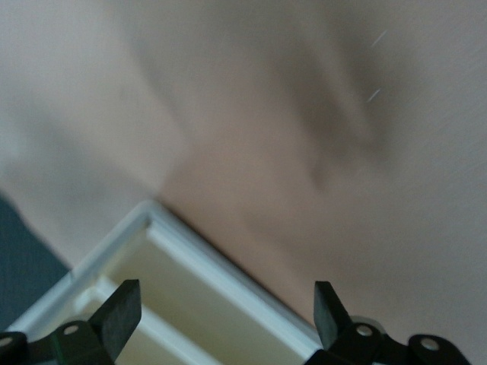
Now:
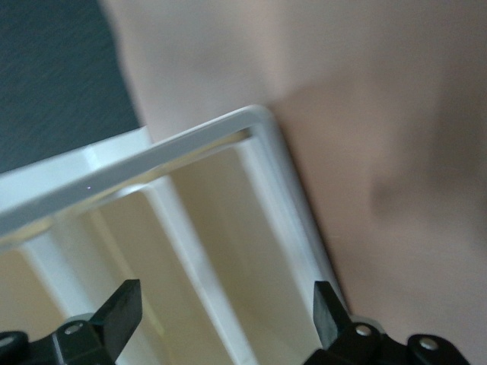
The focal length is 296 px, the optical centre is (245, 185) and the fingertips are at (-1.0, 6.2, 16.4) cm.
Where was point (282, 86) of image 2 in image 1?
[154, 181]
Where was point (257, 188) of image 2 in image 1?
[175, 257]
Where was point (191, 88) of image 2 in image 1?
[94, 212]
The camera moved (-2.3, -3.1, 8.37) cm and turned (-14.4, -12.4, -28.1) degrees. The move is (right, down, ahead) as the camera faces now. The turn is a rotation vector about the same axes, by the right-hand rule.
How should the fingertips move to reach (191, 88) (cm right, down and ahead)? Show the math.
Same point in image 1: (94, 212)
Lens distortion: small
With the camera's turn undone = (94, 212) rotated by (14.4, 12.4, 28.1) degrees = (184, 84)
Parallax in x = 184 - 191 = -7 px, too small to triangulate
Depth by eye ≈ 31.2 cm
Right of the camera = (x - centre x) × depth / focal length = (191 - 245) × 31.2 / 296 = -5.7 cm
Down from the camera = (y - centre y) × depth / focal length = (88 - 185) × 31.2 / 296 = -10.2 cm
From the fingertips = (right, down, depth) - fingertips = (-5.7, -10.2, 31.2) - (-1.0, 6.2, 16.4) = (-4.7, -16.4, 14.8) cm
Between the fingers? no
